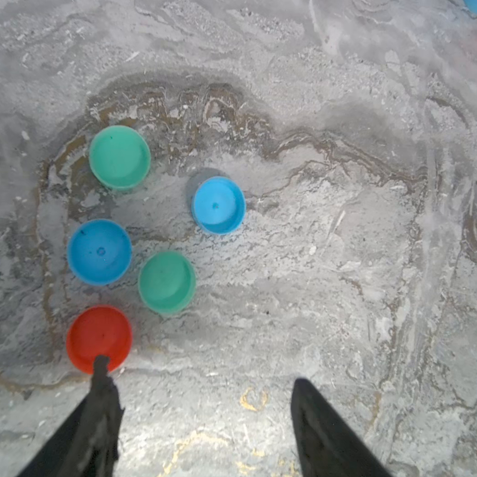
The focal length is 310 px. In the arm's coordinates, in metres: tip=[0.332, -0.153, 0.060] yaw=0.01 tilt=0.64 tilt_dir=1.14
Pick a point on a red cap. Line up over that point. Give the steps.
Red cap: at (98, 338)
Going straight down, the gripper lands at: (172, 350)
Gap right in the picture ≈ -0.033 m
Gap up in the picture ≈ 0.008 m
Picture right, in the arm's axes = (cos(yaw), sin(yaw)) = (cos(0.01), sin(0.01)) = (1.000, 0.010)
Picture up, in the arm's axes = (-sin(yaw), cos(yaw)) = (-0.010, 1.000)
Move = gap right × picture right + gap up × picture up = -0.033 × (1.000, 0.010) + 0.008 × (-0.010, 1.000) = (-0.033, 0.008) m
Target = tip + move = (0.332, -0.153) + (-0.033, 0.008) = (0.299, -0.145) m
Length of the move = √((-0.033)² + 0.008²) = 0.034 m
Lined up to begin with (within 0.02 m)? 0.034 ≥ 0.02, so no
